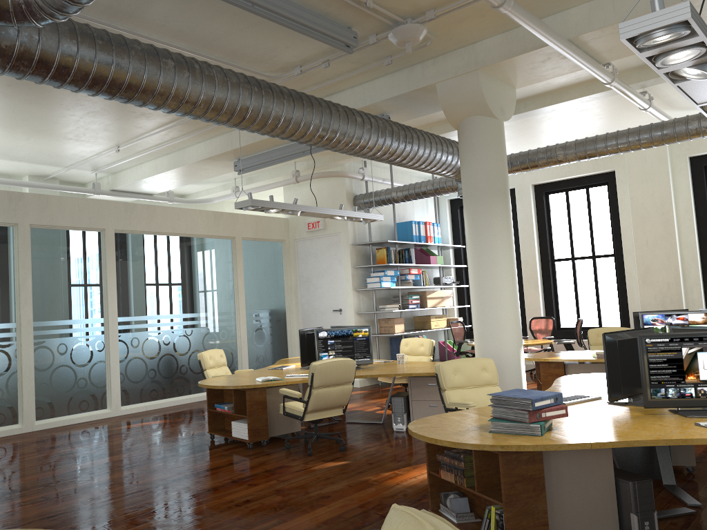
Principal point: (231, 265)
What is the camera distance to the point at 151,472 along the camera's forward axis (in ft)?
20.4

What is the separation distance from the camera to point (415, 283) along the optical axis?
1289 cm

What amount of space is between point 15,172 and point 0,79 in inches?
187

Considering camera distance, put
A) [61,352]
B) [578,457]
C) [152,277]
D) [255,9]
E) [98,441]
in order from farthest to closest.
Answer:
1. [152,277]
2. [61,352]
3. [98,441]
4. [255,9]
5. [578,457]

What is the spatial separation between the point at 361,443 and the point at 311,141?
347cm

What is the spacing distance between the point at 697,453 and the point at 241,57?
6.12 m

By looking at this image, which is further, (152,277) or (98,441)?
(152,277)

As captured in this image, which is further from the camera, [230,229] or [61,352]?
[230,229]

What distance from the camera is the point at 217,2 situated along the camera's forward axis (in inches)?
223

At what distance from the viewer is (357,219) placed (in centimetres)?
924

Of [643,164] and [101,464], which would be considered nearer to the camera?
[101,464]

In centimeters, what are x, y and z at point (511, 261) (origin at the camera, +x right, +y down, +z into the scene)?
(320, -4, 699)

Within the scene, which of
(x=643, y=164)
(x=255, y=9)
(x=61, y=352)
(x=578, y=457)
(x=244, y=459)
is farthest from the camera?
(x=643, y=164)

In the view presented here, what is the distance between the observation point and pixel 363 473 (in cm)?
577

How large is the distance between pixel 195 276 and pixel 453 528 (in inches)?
385

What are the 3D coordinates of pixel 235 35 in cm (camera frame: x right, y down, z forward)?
(5, -238, 635)

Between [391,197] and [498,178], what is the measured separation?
14.9ft

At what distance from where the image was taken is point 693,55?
11.2 feet

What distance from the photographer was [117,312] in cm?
1001

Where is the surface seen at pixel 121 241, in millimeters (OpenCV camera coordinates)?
(-1846, -388, 10273)

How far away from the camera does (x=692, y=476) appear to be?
5.17m

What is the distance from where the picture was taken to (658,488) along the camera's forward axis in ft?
16.1

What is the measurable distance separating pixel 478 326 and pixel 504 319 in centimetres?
29
